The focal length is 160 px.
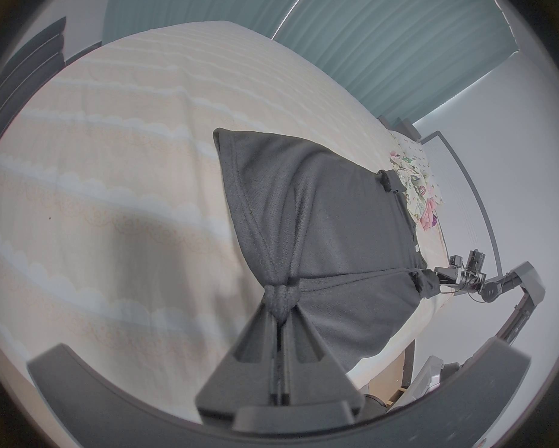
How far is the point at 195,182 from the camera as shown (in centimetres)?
12.4

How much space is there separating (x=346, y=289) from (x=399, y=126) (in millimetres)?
2120

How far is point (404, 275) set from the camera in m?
0.265

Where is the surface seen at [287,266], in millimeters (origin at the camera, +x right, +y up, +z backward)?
(7, -38, -137)

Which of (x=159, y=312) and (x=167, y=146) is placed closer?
(x=159, y=312)

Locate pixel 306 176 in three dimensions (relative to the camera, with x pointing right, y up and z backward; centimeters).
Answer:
(3.3, 5.9, -19.1)

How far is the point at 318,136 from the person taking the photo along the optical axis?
0.898 feet

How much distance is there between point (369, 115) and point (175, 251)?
1.348 m

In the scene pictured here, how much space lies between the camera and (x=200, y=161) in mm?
132

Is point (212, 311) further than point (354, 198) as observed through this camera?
No

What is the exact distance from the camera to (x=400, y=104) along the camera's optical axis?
1.161 m

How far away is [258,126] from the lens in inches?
7.63

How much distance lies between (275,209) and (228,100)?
0.179 metres

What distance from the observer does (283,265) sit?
0.135m

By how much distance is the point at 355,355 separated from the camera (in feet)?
0.449

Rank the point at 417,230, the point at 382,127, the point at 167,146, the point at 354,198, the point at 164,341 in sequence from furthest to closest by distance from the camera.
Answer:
1. the point at 382,127
2. the point at 417,230
3. the point at 354,198
4. the point at 167,146
5. the point at 164,341

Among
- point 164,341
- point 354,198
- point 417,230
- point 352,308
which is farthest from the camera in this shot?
point 417,230

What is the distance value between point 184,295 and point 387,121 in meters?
2.170

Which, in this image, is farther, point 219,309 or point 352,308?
point 352,308

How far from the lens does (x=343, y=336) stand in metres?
0.141

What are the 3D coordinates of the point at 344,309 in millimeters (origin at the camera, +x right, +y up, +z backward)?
(71, -95, -155)

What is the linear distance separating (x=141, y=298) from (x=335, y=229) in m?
0.201

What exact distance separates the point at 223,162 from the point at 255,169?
0.112ft
